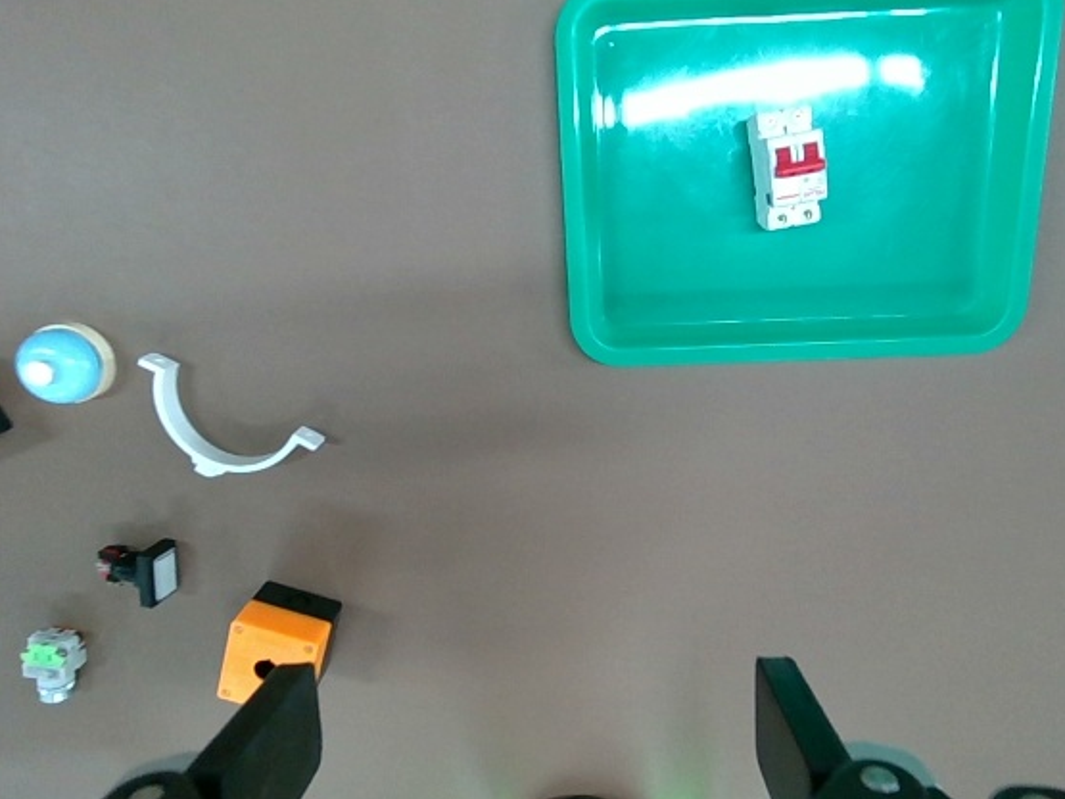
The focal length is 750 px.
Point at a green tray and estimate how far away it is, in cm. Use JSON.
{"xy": [923, 58], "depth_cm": 51.0}
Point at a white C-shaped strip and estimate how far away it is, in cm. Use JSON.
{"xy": [212, 461], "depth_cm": 60.6}
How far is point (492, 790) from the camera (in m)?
0.716
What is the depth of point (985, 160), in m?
0.526
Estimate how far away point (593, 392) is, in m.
0.592
